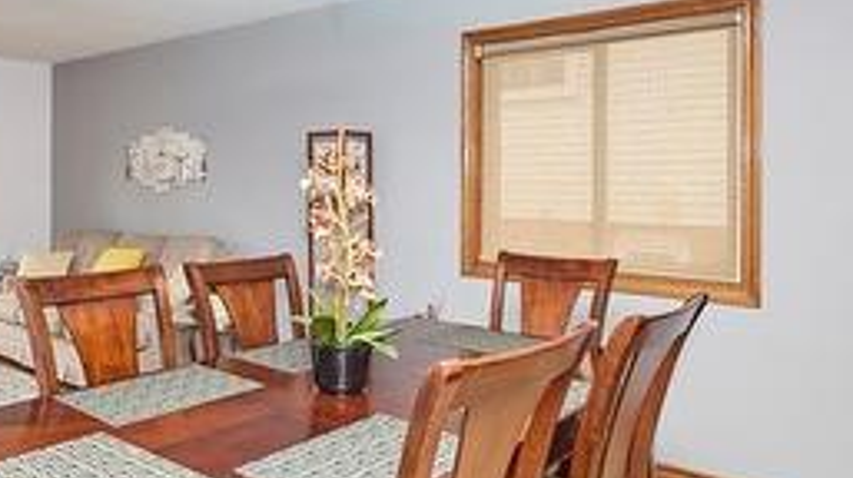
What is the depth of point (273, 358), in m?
2.383
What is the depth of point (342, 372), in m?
2.004
